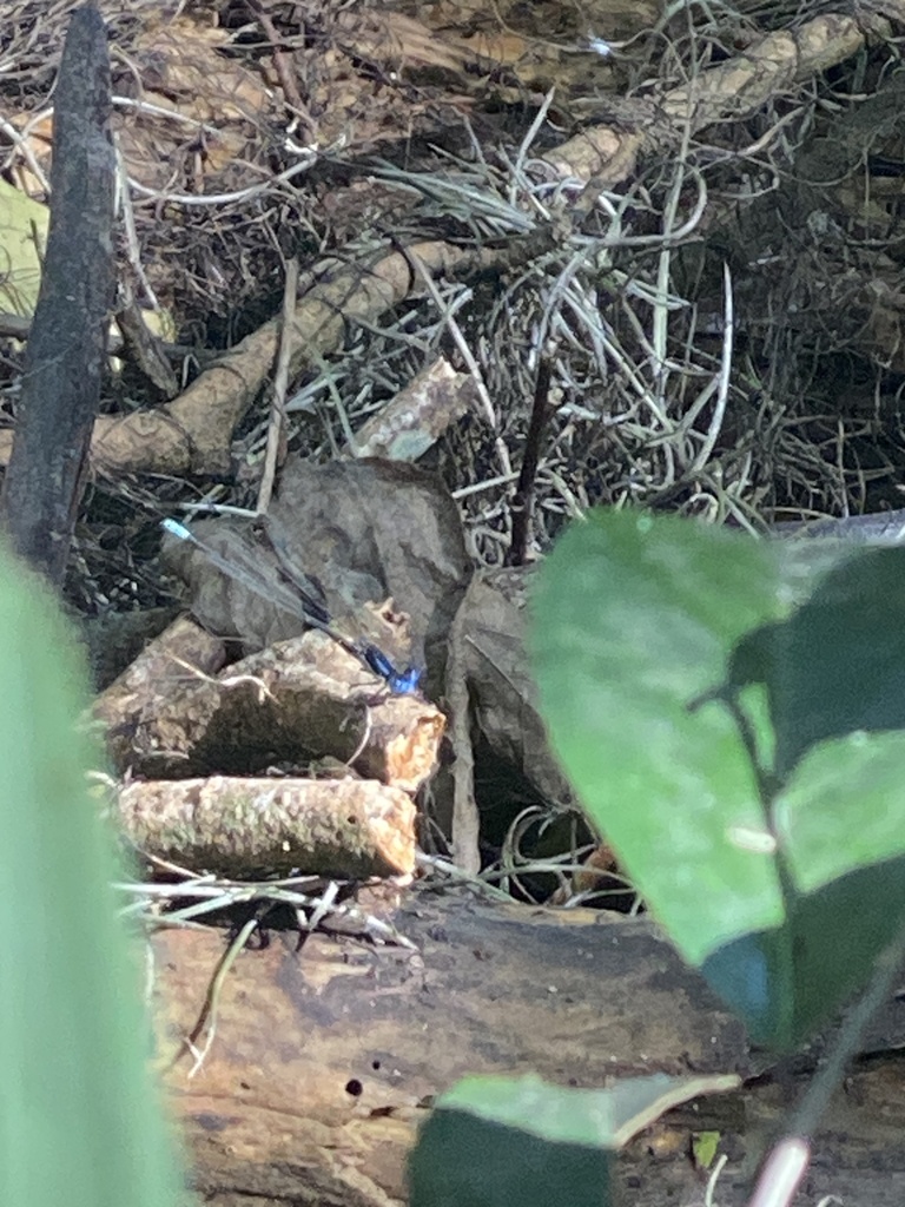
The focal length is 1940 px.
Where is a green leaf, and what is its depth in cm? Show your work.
Position in the image: (651, 719)
Edges: (625, 516), (705, 955)
Size in pixels = √((705 − 625)² + (955 − 516)²) = 446 px
True size ≈ 5.4 cm
Distance from the camera = focal length × true size ÷ size in pixels = 1940 × 5.4 ÷ 446 = 23.5 cm
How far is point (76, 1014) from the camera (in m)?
0.206
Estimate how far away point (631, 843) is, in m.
0.234
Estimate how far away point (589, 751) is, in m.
0.235
